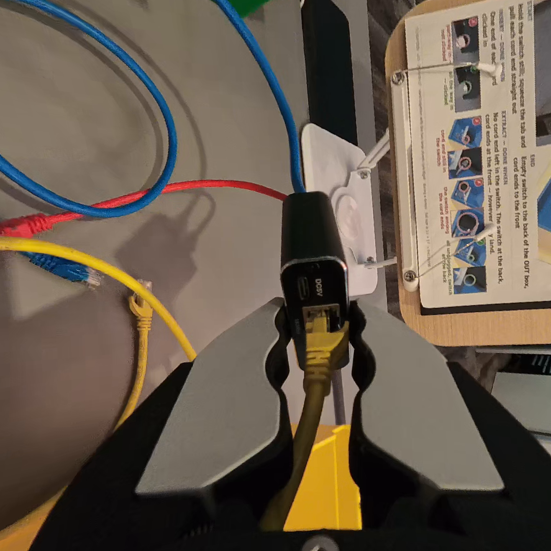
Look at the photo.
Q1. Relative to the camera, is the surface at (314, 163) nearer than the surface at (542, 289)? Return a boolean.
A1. False

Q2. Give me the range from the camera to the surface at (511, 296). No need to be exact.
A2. Roughly 30 cm

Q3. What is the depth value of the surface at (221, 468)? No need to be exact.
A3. Roughly 6 cm

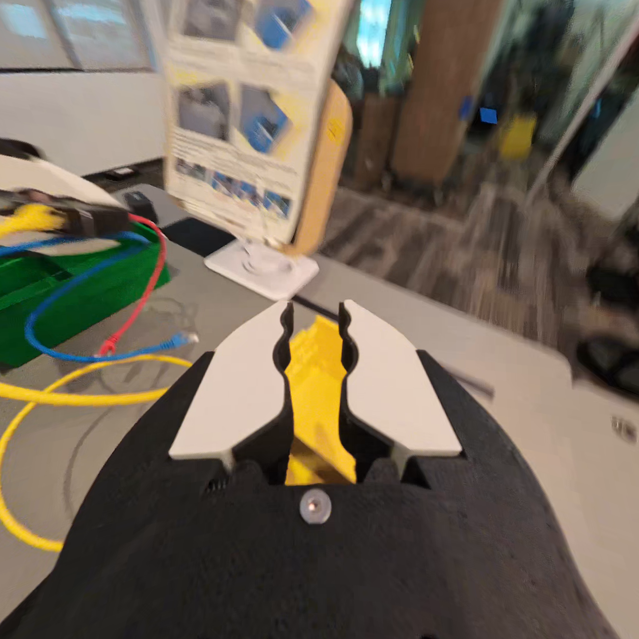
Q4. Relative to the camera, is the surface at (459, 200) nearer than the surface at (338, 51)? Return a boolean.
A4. False

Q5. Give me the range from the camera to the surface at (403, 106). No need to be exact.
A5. Roughly 247 cm

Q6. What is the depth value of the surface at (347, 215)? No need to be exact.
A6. Roughly 249 cm

